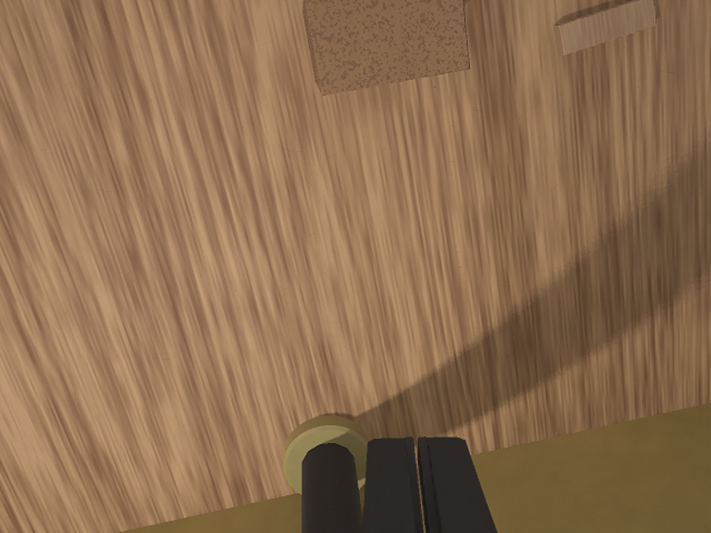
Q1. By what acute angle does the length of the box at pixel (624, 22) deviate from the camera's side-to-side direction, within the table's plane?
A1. 17 degrees.

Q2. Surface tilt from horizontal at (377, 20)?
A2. 0 degrees.

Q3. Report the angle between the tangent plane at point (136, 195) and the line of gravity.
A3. 90 degrees.

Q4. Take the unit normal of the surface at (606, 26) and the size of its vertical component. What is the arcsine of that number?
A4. 90 degrees.

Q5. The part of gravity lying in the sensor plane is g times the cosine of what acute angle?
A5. 70 degrees.

